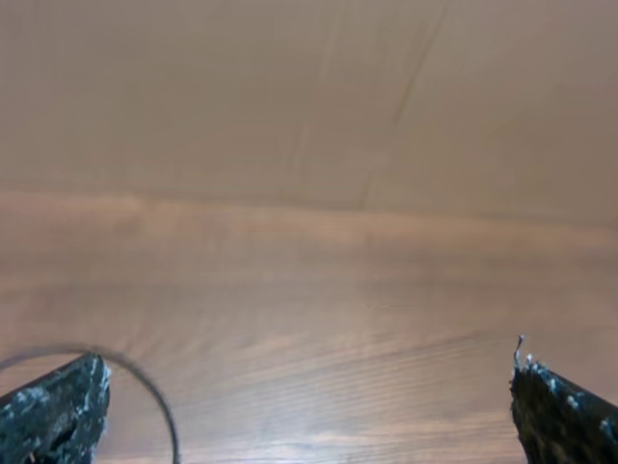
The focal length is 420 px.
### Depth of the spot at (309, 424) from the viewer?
47.3 centimeters

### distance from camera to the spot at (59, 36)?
48.2 centimeters

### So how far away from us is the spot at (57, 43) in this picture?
48.6 centimeters

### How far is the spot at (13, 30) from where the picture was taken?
47.0 centimeters

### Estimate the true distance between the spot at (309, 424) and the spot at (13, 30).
55.4 centimeters

